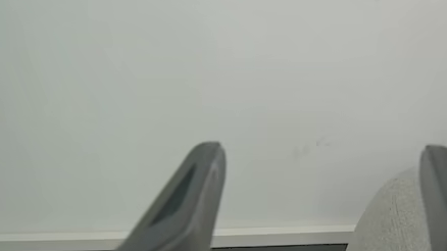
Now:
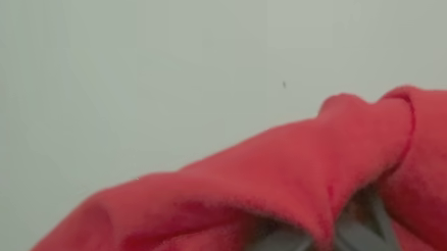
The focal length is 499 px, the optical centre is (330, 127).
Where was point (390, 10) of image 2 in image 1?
out of view
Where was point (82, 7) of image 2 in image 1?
out of view
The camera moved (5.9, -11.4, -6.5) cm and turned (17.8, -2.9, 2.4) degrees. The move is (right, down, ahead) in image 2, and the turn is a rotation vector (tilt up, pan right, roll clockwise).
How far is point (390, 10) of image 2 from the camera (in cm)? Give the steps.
Match in image 1: out of view, so can't triangulate
Depth by eye ≈ 60.2 cm
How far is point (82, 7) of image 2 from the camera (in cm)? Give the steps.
Match in image 1: out of view, so can't triangulate
Depth by eye ≈ 59.9 cm
